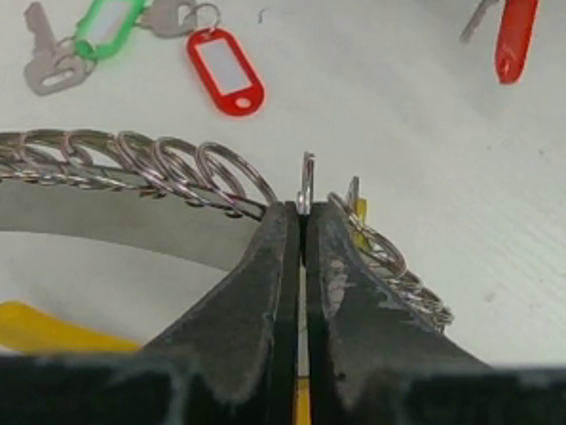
true distance the green tag at pixel (111,18) to the red tag at pixel (234,86) - 67 millimetres.
the red tag at pixel (234,86) measured width - 23 millimetres.
estimated depth of the red tag at pixel (234,86) - 312 millimetres.
